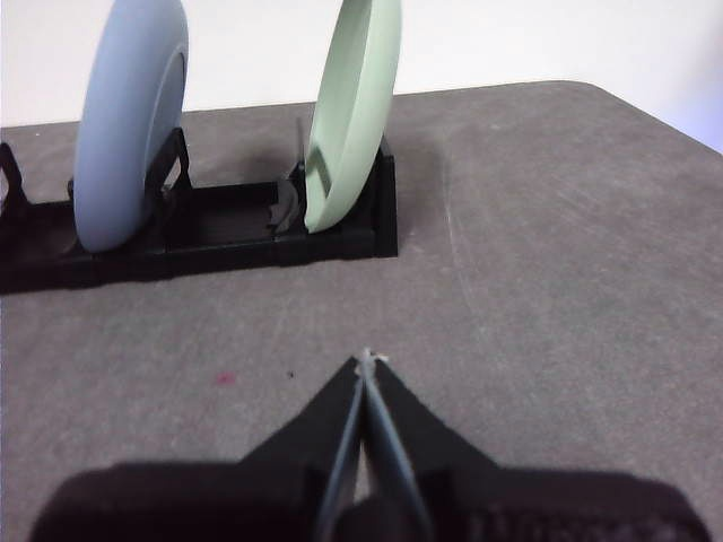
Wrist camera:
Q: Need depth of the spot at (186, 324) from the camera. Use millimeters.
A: 329 millimeters.
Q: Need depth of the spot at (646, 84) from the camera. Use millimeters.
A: 770 millimeters.
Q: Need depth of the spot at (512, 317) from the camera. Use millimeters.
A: 321 millimeters.
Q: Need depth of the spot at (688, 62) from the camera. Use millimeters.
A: 759 millimeters.
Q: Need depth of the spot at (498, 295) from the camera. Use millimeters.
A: 341 millimeters.
